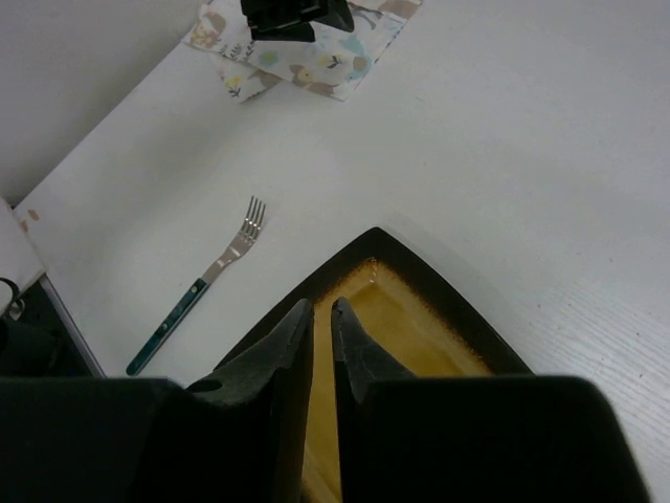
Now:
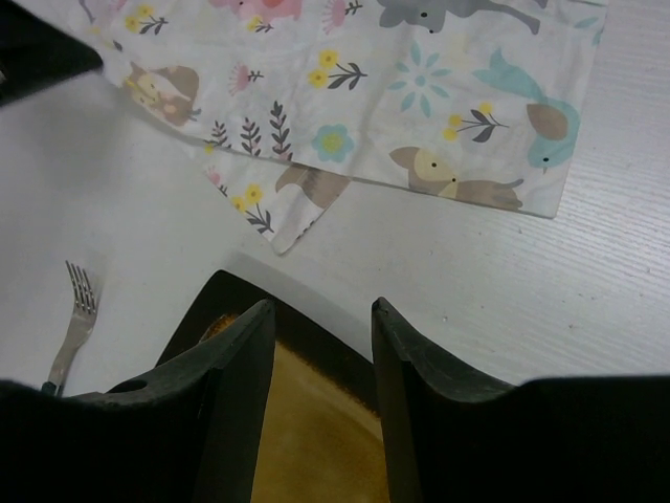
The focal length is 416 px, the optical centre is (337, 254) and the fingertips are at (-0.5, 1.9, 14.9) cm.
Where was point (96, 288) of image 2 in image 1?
[264, 221]
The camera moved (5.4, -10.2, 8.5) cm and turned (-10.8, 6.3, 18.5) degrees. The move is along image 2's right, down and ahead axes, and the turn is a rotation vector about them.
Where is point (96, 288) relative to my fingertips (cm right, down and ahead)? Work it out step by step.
In image 1: (264, 221)
Lens distortion: small
Corrected for the turn = (264, 221) rotated by (10.8, -6.3, -18.5) degrees = (193, 174)
Disparity in y = 174 − 288 = -114 px
Pixels from centre = 174 − 254 = -80 px
Depth = (focal length × move down − pixels from centre × move ahead) ÷ disparity = (416 × (-10.2) − (-80) × 8.5) ÷ (-114) = (-4243.2 − (-680)) ÷ (-114) = -3563.2 ÷ (-114) = 31.3 cm
Right of the camera ≈ -18.4 cm
Down from the camera ≈ 2.6 cm
Offset = (right, down, depth) − fingertips = (-18.4, 2.6, 31.3) − (-0.5, 1.9, 14.9) = (-17.9, 0.7, 16.4) cm
Would the fingertips close on that exact spot? no
